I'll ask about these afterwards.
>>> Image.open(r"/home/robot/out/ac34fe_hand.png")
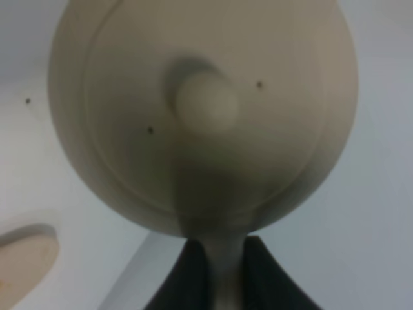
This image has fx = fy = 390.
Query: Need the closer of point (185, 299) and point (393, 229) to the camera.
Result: point (185, 299)
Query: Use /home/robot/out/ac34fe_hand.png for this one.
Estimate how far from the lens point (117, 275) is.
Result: 0.570 m
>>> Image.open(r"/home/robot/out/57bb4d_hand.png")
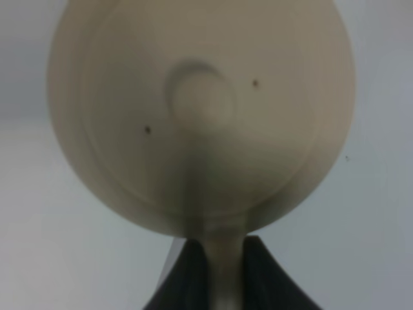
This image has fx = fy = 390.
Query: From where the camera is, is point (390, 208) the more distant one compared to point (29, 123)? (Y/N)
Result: Y
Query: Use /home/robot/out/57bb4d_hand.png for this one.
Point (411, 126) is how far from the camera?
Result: 0.258 m
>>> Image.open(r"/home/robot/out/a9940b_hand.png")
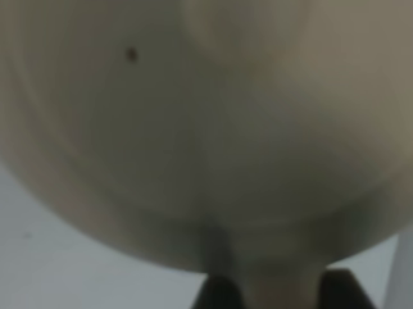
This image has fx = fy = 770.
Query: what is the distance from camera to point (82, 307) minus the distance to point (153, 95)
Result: 0.081 m
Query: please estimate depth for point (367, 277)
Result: 0.381 m
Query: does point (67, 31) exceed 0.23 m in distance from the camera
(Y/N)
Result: N
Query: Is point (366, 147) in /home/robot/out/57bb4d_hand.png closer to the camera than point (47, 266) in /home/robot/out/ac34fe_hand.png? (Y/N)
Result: Y
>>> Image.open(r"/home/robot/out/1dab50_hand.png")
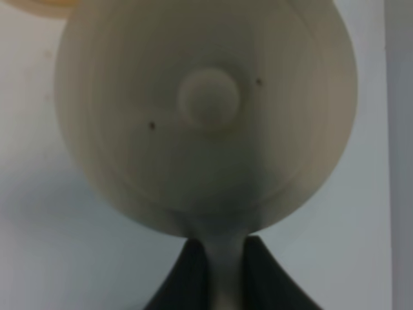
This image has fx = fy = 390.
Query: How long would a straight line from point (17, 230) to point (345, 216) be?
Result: 0.243 m
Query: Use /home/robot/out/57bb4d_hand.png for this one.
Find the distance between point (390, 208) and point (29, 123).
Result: 0.253 m
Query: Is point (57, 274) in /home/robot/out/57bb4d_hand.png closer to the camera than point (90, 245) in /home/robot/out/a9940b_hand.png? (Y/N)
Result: N
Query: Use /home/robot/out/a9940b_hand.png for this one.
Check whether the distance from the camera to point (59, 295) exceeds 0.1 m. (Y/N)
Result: Y
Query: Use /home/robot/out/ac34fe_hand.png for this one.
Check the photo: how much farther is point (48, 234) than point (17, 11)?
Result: 0.154 m
